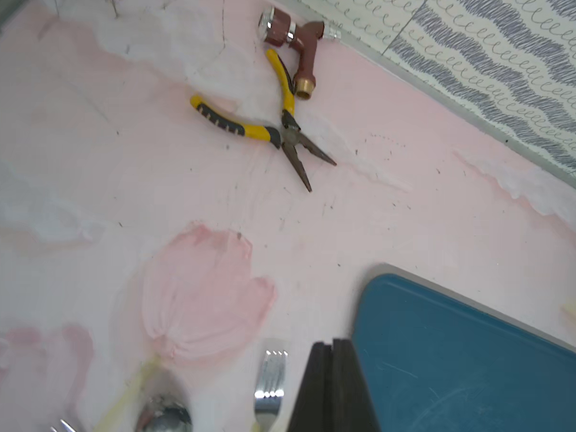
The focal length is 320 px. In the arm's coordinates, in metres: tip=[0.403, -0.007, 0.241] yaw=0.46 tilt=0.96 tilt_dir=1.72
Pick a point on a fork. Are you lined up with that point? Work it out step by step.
Fork: at (268, 393)
Where the gripper would land if lowered straight down: (232, 345)
Offset right in the picture ≈ 0.035 m
Offset up in the picture ≈ -0.035 m
Picture right, in the arm's axes = (cos(yaw), sin(yaw)) = (cos(0.46), sin(0.46)) = (0.896, 0.444)
Picture up, in the arm's axes = (-sin(yaw), cos(yaw)) = (-0.444, 0.896)
Move = offset right × picture right + offset up × picture up = 0.035 × (0.896, 0.444) + (-0.035) × (-0.444, 0.896) = (0.047, -0.016) m
Target = tip + move = (0.403, -0.007) + (0.047, -0.016) = (0.450, -0.023) m
Distance to move = √(0.047² + (-0.016)²) = 0.050 m
Lined up (within 0.02 m)? 0.050 ≥ 0.02, so no
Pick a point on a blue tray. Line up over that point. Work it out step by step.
Blue tray: at (487, 398)
Where the gripper would land if lowered straight down: (232, 345)
Offset right in the picture ≈ 0.275 m
Offset up in the picture ≈ -0.053 m
Picture right, in the arm's axes = (cos(yaw), sin(yaw)) = (cos(0.46), sin(0.46)) = (0.896, 0.444)
Picture up, in the arm's axes = (-sin(yaw), cos(yaw)) = (-0.444, 0.896)
Move = offset right × picture right + offset up × picture up = 0.275 × (0.896, 0.444) + (-0.053) × (-0.444, 0.896) = (0.270, 0.075) m
Target = tip + move = (0.403, -0.007) + (0.270, 0.075) = (0.673, 0.068) m
Distance to move = √(0.270² + 0.075²) = 0.280 m
Lined up before moving (within 0.02 m)? 0.280 ≥ 0.02, so no
